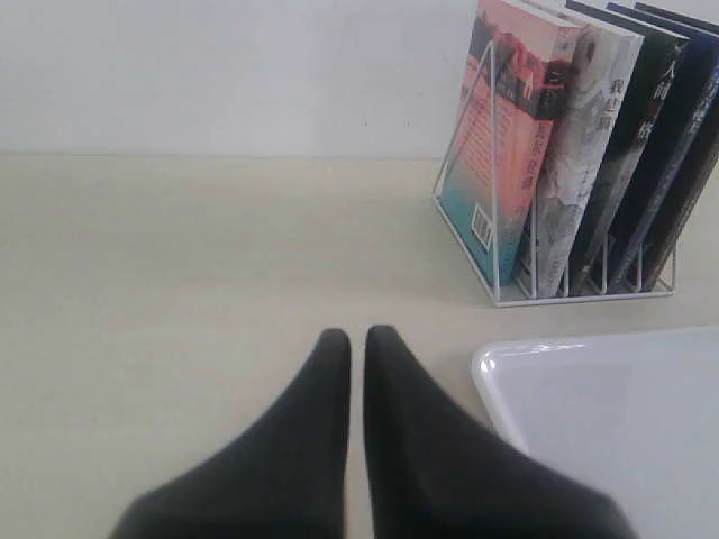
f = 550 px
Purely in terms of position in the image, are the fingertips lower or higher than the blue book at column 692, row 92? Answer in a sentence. The fingertips are lower in the image.
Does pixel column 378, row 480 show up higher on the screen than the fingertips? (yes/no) No.
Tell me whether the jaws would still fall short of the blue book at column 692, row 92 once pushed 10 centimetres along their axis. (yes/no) Yes.
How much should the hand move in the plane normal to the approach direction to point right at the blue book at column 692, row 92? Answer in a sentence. The gripper should go 0.229 metres to the right and 0.035 metres up.
